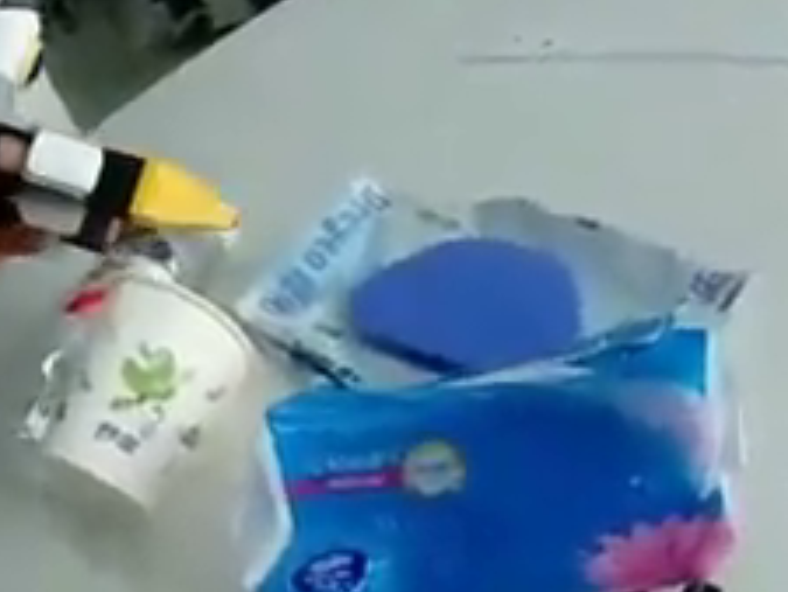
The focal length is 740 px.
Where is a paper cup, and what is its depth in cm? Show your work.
Position in the image: (152, 369)
Opposite edges: (71, 342), (207, 428)
Size in the image = √((207 − 71)² + (428 − 342)²) = 161 px
Real size ≈ 6.5 cm
Depth = focal length × real size / size in the image = 740 × 6.5 / 161 = 29.9 cm
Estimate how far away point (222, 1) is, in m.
4.083
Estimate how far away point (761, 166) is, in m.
0.322
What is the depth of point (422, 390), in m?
0.208
